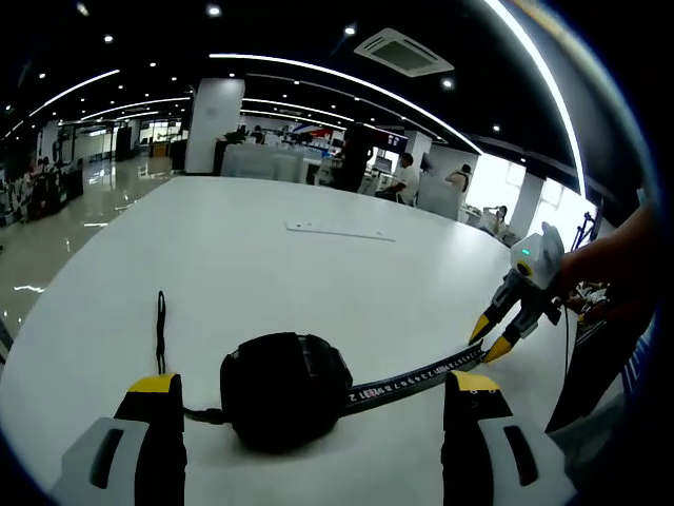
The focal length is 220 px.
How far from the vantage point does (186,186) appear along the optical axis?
2.322 feet

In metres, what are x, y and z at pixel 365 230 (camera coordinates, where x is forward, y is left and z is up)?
(0.582, -0.109, 0.100)

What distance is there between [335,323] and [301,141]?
18.956 ft

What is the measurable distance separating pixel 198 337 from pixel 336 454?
0.577 ft

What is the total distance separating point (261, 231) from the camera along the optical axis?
45.5 cm

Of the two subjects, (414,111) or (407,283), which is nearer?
(407,283)

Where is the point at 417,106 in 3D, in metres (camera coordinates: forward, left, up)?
(3.623, -2.020, 3.515)

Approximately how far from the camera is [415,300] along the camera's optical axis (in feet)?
1.113

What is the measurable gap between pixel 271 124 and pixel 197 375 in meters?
6.384

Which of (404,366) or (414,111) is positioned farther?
(414,111)

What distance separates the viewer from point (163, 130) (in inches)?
145.09

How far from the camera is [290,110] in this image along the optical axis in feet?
16.127

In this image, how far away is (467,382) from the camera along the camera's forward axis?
8.3cm

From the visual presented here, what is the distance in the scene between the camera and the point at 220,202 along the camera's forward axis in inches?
22.56

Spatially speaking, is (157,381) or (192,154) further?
(192,154)

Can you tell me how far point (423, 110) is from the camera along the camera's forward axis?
3691 mm

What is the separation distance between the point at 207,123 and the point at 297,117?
243.1 cm

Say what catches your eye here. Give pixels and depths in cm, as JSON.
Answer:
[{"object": "case", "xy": [284, 388], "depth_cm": 11.1}]
